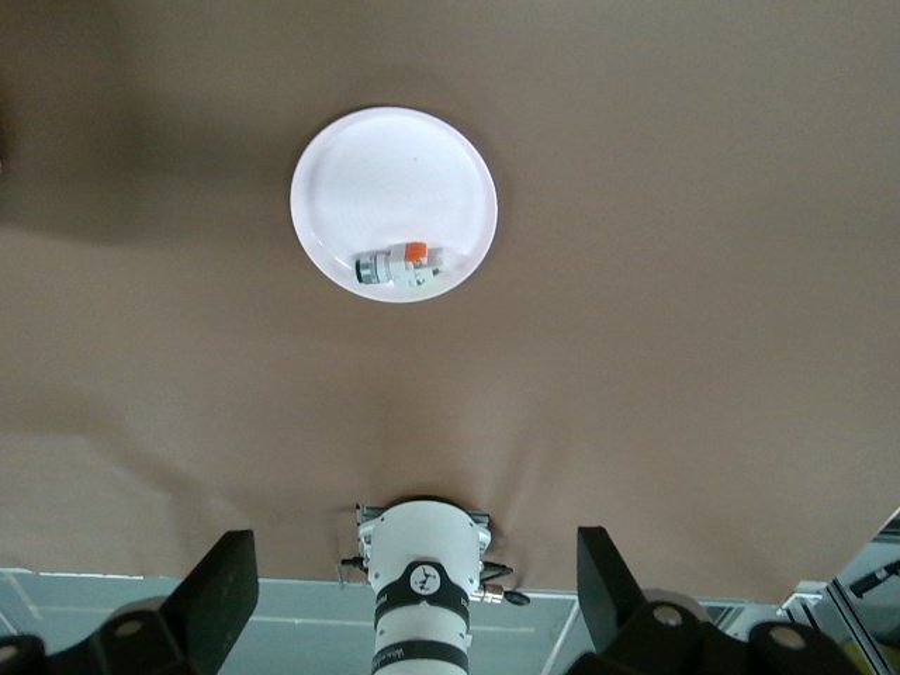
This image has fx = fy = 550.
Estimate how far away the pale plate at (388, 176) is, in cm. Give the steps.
Physical size ~ 18.3 cm
Edge pixels: (291, 204), (495, 204)
Size in pixels = 495 - 291 = 204 px
Depth = focal length * physical size / size in pixels = 550 * 18.3 / 204 = 49.3 cm
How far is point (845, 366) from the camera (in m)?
0.616
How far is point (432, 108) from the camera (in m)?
0.452
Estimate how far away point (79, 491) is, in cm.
74.1
